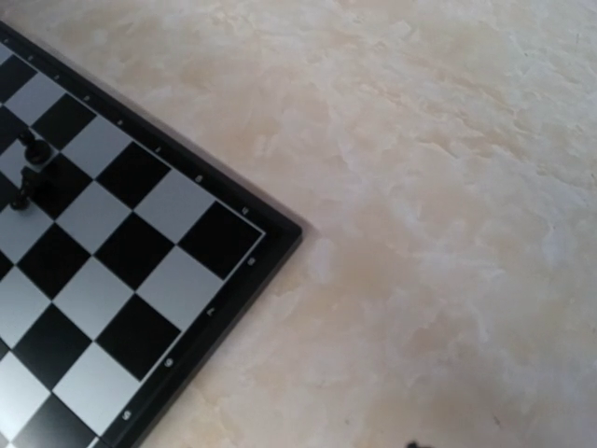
How much distance separates the camera from the point at (94, 141)?
About 10.3 in.
Depth estimate for the point at (541, 176), please.
About 11.0 in.
What distance is there between the point at (213, 344) and the point at (278, 365)?
About 1.4 in.
